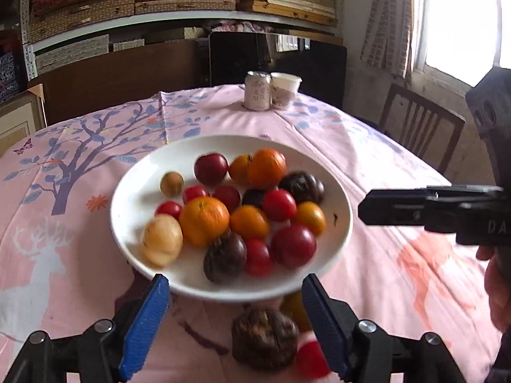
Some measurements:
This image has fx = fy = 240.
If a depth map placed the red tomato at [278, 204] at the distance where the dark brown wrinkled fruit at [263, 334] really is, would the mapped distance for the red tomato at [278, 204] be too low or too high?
Too low.
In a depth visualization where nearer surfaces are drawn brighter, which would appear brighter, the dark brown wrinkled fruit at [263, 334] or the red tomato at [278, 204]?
The dark brown wrinkled fruit.
